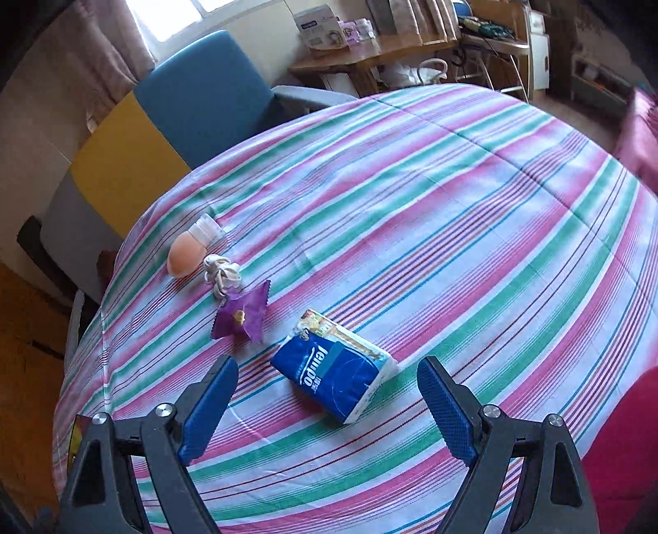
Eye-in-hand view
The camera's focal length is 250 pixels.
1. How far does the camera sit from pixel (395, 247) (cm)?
Looks like 21.3 centimetres.
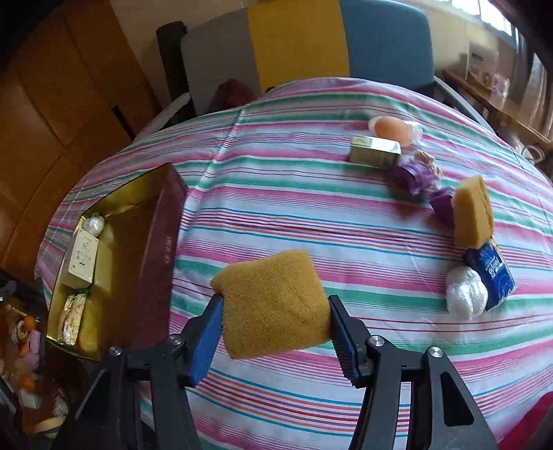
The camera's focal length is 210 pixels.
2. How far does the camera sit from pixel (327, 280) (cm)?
Looks like 19.5 centimetres.
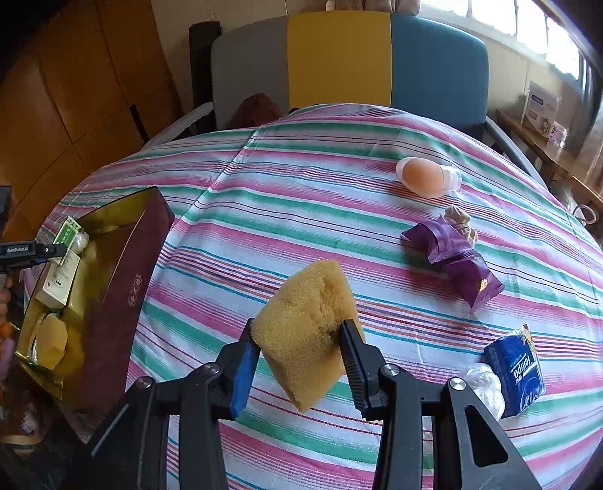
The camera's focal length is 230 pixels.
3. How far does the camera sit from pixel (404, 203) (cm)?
Looks like 26.0 centimetres.
